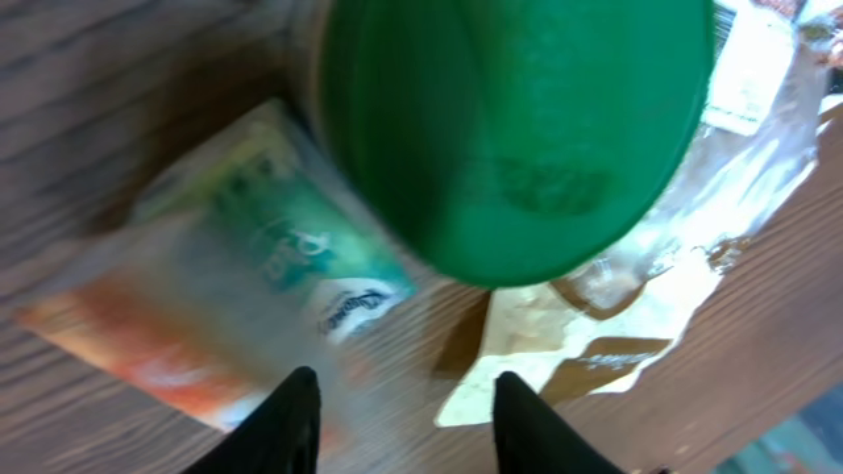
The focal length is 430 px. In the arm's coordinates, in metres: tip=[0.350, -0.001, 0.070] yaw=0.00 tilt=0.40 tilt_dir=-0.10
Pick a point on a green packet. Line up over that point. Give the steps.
Green packet: at (323, 258)
Going straight down, the gripper lands at: (360, 285)
Gap right in the image ≈ -0.011 m
Gap up in the image ≈ 0.011 m
Image right, in the arm's axes = (cos(yaw), sin(yaw)) = (cos(0.00), sin(0.00)) = (1.000, 0.000)
Image up, in the arm's axes = (-sin(yaw), cos(yaw)) = (0.000, 1.000)
Move = gap right · image right + gap up · image up = -0.011 · (1.000, 0.000) + 0.011 · (0.000, 1.000) = (-0.011, 0.011) m
Goal = tip + move = (0.350, -0.001) + (-0.011, 0.011) = (0.339, 0.010) m
Length of the move = √((-0.011)² + 0.011²) = 0.016 m
Already lined up (within 0.02 m)? 0.016 < 0.02, so yes
